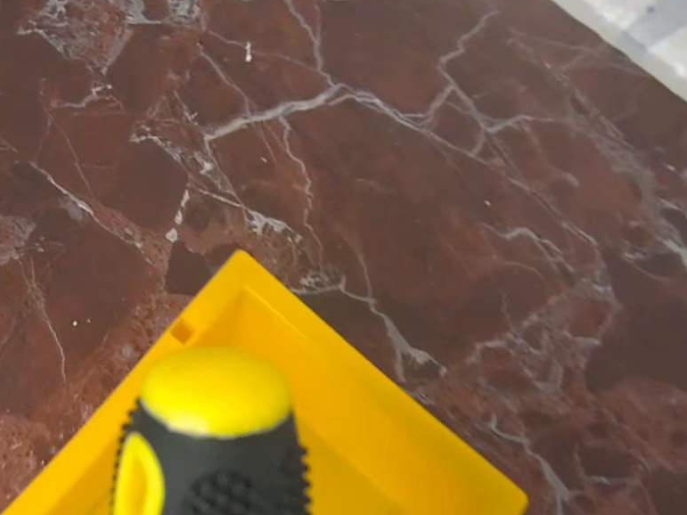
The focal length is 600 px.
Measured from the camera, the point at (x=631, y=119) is 15.0 inches away.
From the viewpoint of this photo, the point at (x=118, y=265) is 10.7 inches away.
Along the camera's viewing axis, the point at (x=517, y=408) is 11.8 inches out.
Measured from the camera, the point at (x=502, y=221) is 13.2 inches away.
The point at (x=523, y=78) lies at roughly 14.7 inches from the camera.
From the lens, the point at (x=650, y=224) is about 14.1 inches away.
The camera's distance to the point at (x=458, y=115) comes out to 13.9 inches.
